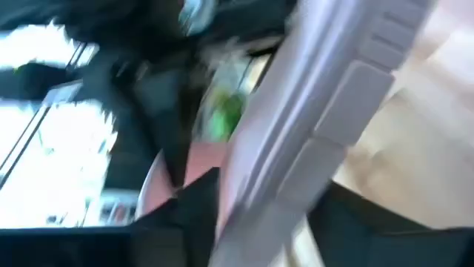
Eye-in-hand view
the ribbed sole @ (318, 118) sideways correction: 1.4 centimeters right
